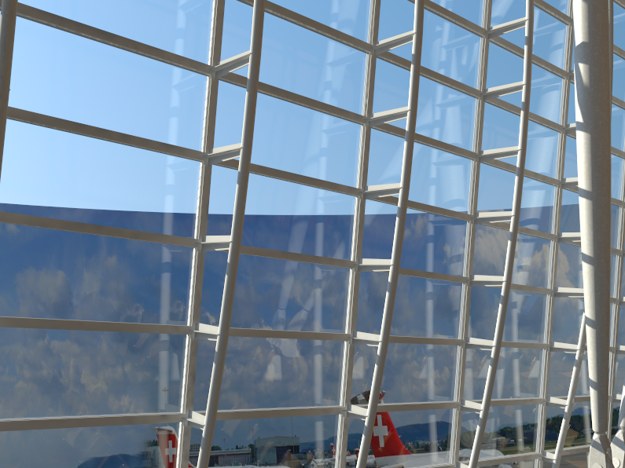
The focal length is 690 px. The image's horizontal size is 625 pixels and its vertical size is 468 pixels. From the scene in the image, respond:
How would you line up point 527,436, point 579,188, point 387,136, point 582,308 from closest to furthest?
point 387,136 < point 579,188 < point 527,436 < point 582,308

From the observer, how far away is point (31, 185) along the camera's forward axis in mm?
7810

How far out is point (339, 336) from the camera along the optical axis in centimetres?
1034

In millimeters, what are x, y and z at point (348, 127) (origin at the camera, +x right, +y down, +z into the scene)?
(554, -1603, 10711)

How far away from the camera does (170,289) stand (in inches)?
345

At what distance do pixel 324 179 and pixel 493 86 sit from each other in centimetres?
449

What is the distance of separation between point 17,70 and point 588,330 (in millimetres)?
9806

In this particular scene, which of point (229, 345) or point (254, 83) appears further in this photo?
point (229, 345)

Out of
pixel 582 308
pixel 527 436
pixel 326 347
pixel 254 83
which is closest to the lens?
pixel 254 83

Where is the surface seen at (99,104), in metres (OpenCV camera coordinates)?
(-2.46, -1.49, 8.33)

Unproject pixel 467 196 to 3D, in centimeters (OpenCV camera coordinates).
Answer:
(277, -66, 1240)

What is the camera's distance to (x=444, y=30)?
12.1 metres

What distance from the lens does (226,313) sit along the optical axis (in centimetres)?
826

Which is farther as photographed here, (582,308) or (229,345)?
(582,308)

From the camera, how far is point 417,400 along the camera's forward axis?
37.6ft

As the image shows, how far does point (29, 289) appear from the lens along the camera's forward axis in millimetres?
7729

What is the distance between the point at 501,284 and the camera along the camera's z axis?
1172 cm

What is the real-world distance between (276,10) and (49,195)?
4069 millimetres

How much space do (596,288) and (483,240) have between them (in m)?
2.15

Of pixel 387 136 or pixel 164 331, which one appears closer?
pixel 164 331

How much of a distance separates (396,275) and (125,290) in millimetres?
3782

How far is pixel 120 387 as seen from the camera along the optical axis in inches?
327

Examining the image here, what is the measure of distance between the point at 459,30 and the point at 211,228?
20.1 ft
